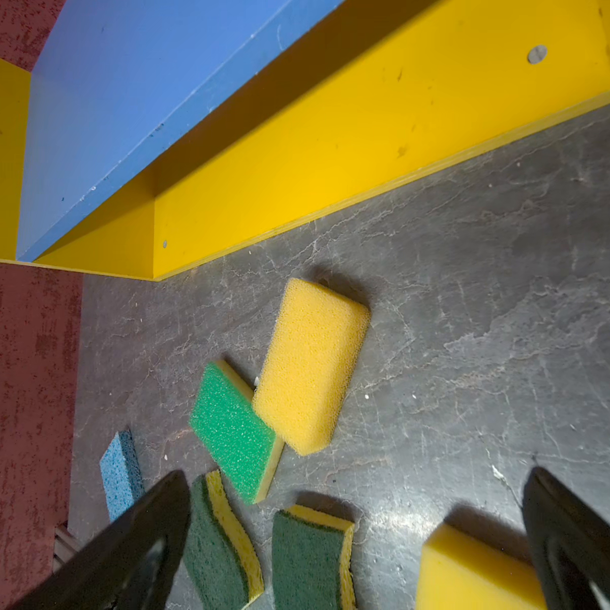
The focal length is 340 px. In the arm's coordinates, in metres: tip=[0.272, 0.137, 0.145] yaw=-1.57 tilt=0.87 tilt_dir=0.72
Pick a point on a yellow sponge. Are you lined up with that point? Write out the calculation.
Yellow sponge: pixel (311, 363)
Where the gripper would land if it went straight down: (494, 421)
Gap right in the image ≈ -0.120 m
Gap up in the image ≈ 0.030 m
Image right, in the arm's axes = (cos(yaw), sin(yaw)) = (cos(-1.57), sin(-1.57)) = (0.001, -1.000)
Image up, in the arm's axes = (-sin(yaw), cos(yaw)) = (1.000, 0.001)
Move = gap right × image right + gap up × image up = -0.120 × (0.001, -1.000) + 0.030 × (1.000, 0.001) = (0.030, 0.120) m
New position = tip + move = (0.272, 0.137) + (0.030, 0.120) = (0.302, 0.257) m
Distance to move = √(0.030² + 0.120²) = 0.124 m
Lined up (within 0.02 m)? 0.124 ≥ 0.02, so no
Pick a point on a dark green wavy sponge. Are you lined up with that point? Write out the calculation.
Dark green wavy sponge: pixel (217, 543)
Where the gripper would land if it went straight down: (494, 421)
Gap right in the image ≈ -0.236 m
Gap up in the image ≈ -0.121 m
Image right, in the arm's axes = (cos(yaw), sin(yaw)) = (cos(-1.57), sin(-1.57)) = (0.001, -1.000)
Image up, in the arm's axes = (-sin(yaw), cos(yaw)) = (1.000, 0.001)
Move = gap right × image right + gap up × image up = -0.236 × (0.001, -1.000) + (-0.121) × (1.000, 0.001) = (-0.121, 0.236) m
New position = tip + move = (0.272, 0.137) + (-0.121, 0.236) = (0.151, 0.373) m
Distance to move = √((-0.121)² + 0.236²) = 0.265 m
Lined up (within 0.02 m)? 0.265 ≥ 0.02, so no
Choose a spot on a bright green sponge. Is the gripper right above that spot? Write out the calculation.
Bright green sponge: pixel (235, 431)
Where the gripper would land if it went straight down: (494, 421)
Gap right in the image ≈ -0.218 m
Gap up in the image ≈ -0.028 m
Image right, in the arm's axes = (cos(yaw), sin(yaw)) = (cos(-1.57), sin(-1.57)) = (0.001, -1.000)
Image up, in the arm's axes = (-sin(yaw), cos(yaw)) = (1.000, 0.001)
Move = gap right × image right + gap up × image up = -0.218 × (0.001, -1.000) + (-0.028) × (1.000, 0.001) = (-0.028, 0.218) m
New position = tip + move = (0.272, 0.137) + (-0.028, 0.218) = (0.244, 0.355) m
Distance to move = √((-0.028)² + 0.218²) = 0.220 m
Lined up (within 0.02 m)? 0.220 ≥ 0.02, so no
